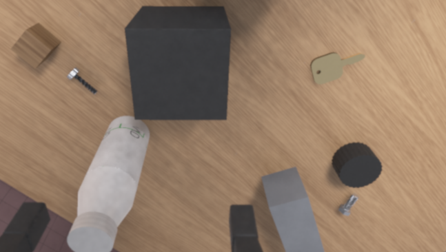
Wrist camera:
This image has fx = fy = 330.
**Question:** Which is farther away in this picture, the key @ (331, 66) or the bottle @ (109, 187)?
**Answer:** the key

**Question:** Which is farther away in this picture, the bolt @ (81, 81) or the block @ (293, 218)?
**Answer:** the block

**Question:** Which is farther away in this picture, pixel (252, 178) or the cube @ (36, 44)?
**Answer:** pixel (252, 178)

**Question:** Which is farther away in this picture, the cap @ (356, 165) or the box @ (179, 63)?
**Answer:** the cap

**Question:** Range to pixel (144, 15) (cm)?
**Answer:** 23.6cm

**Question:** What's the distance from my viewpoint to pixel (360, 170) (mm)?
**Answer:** 341mm

